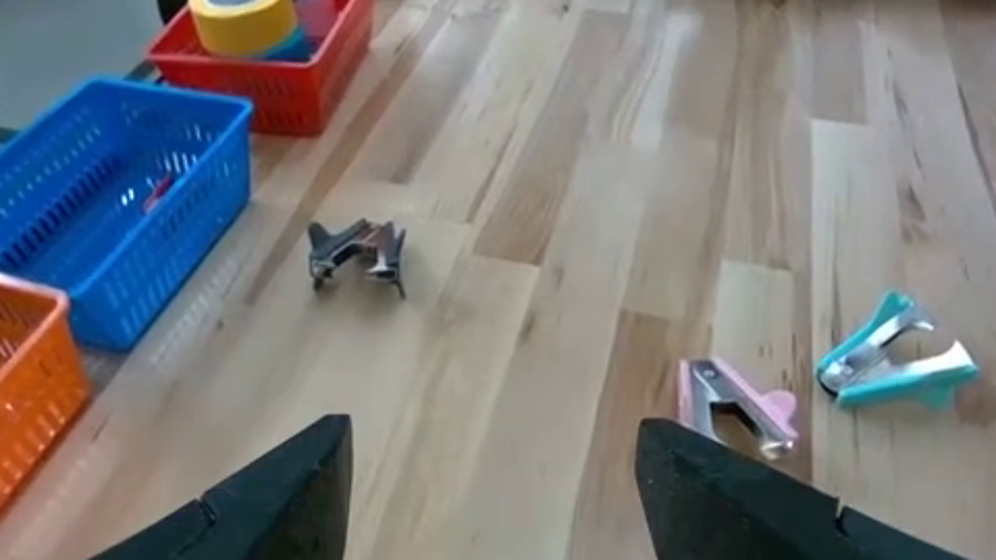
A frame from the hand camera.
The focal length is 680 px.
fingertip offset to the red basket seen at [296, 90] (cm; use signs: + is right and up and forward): (-9.7, +6.1, +34.0)
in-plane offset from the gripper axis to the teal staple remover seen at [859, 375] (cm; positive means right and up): (+17.1, -5.6)
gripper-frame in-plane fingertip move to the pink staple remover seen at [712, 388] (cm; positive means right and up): (+10.6, -5.9)
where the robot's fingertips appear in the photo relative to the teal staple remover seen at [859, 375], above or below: below
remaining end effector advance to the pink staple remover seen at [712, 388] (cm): 16.5
